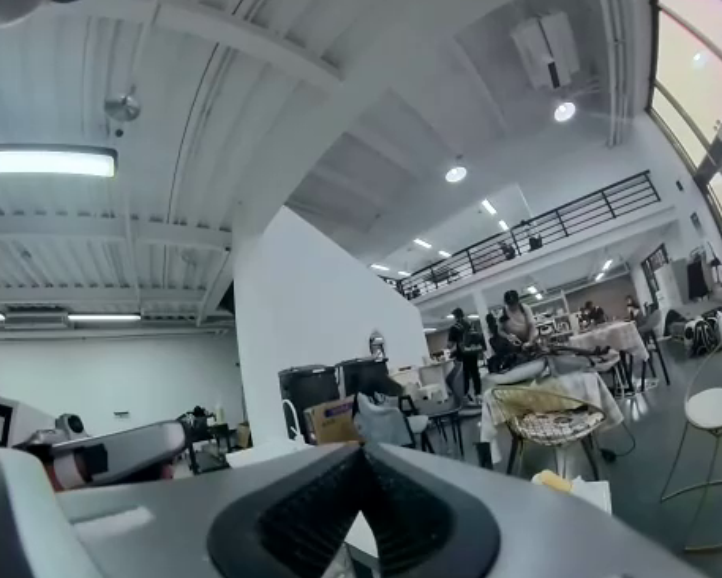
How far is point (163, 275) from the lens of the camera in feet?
9.205

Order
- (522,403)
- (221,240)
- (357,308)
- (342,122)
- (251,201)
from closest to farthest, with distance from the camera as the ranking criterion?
(522,403) < (342,122) < (251,201) < (221,240) < (357,308)

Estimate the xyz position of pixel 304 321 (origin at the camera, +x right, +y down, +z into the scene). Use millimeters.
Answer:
(-722, 401, 2951)

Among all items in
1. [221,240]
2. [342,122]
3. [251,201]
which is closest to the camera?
[342,122]

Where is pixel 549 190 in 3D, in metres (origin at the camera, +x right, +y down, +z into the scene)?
(4.868, -2.760, 5.198)

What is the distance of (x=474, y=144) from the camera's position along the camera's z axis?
5.619 m

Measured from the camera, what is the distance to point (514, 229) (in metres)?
5.829

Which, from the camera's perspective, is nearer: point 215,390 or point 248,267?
point 248,267

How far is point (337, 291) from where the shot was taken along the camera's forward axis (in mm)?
3705

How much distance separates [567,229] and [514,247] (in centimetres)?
150.2

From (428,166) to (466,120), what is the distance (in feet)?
5.511

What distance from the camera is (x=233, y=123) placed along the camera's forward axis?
136.1 cm

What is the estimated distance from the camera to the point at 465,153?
599.4 cm

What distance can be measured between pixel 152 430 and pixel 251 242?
7.541ft

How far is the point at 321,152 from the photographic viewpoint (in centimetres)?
151.2

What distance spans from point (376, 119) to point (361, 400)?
5.678 metres

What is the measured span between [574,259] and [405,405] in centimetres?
588.4

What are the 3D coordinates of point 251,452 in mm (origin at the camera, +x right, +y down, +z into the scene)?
(-760, 1093, 1309)

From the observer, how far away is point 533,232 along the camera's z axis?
5581 millimetres

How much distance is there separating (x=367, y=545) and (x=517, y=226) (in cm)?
719.8

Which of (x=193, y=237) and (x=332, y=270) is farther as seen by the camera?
(x=332, y=270)

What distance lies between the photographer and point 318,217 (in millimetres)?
7246

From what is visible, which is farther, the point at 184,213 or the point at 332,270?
the point at 332,270
